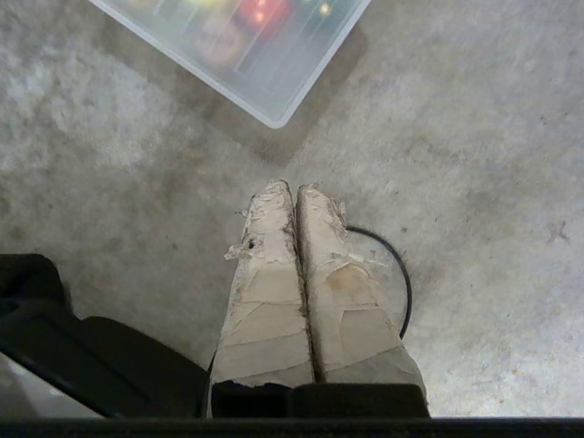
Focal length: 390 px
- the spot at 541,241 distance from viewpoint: 51.8 cm
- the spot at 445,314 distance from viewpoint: 53.3 cm
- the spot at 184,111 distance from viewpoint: 46.7 cm
